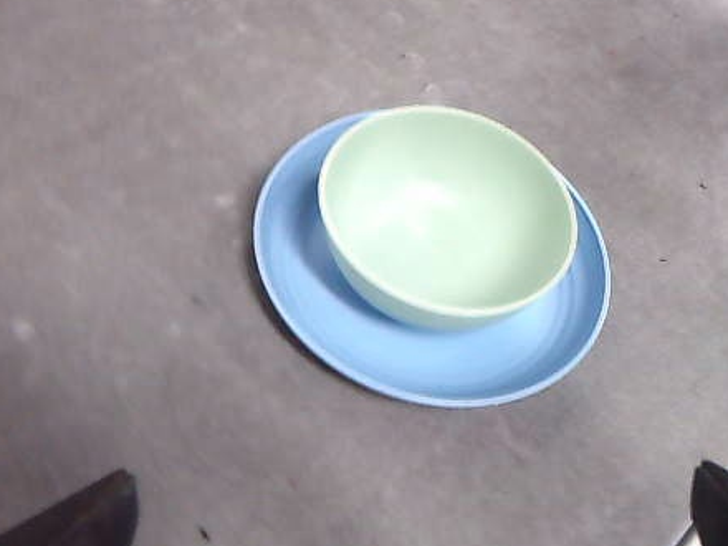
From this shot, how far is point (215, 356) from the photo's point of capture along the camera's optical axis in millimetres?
380

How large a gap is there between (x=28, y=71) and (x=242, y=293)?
197 mm

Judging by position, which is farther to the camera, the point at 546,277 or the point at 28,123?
the point at 28,123

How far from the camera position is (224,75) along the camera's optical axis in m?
0.49

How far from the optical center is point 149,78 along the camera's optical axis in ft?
1.58

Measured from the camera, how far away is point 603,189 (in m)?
0.49

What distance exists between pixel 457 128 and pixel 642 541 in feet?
0.79

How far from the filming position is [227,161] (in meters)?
0.46

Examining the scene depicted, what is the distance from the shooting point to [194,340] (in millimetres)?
383

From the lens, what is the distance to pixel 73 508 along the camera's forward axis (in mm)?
108

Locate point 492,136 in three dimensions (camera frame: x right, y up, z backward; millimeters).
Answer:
(73, 78, -427)

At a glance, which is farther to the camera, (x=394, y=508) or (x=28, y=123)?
(x=28, y=123)

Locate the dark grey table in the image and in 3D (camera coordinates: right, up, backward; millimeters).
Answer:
(76, 158), at (-160, 64, -438)

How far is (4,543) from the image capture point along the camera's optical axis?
98 millimetres

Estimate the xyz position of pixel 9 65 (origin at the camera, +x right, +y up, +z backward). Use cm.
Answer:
(-20.9, 12.2, -46.9)

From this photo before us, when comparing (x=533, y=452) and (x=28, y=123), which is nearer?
(x=533, y=452)

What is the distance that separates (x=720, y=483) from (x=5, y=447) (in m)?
0.32

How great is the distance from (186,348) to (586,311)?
21.5cm
